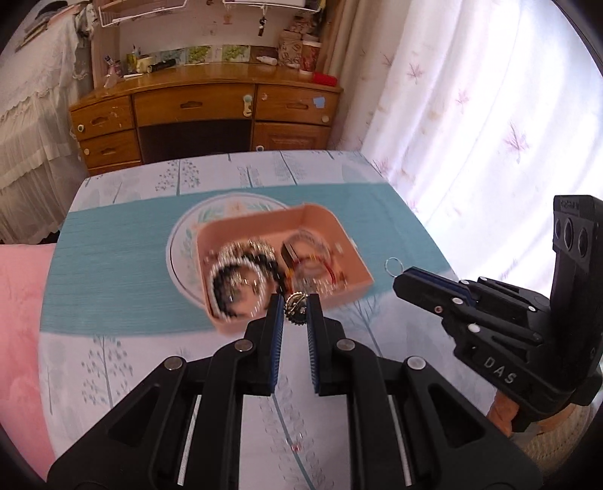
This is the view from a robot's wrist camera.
For this image, determine the depth of the curtain at [471, 113]. [centimeters] Roughly is fine. -> 35 centimeters.
dist the round studded brooch at [297, 309] to the tree-print cloth at [113, 241] in centimeters? Roughly is fine. -> 33 centimeters.
Is the tree-print cloth at [113, 241] in excess of 20 centimeters from the lens? Write 1 for yes and 0 for no. -> 1
What depth does the camera see the wooden dresser at [204, 109] at in centimeters? Roughly is fine. -> 79 centimeters.
Which is more close to camera, the pink tray at [341, 297] or the round studded brooch at [297, 309]? -> The round studded brooch.
Point [204, 74] — depth in centimeters? Roughly is fine. -> 75 centimeters.
Please report the distance between the lens and point [247, 77]. [centimeters] Roughly is fine. -> 75 centimeters.
From where this photo was taken, how far away is point [97, 253] in centimeters? Roughly is fine. -> 26 centimeters.
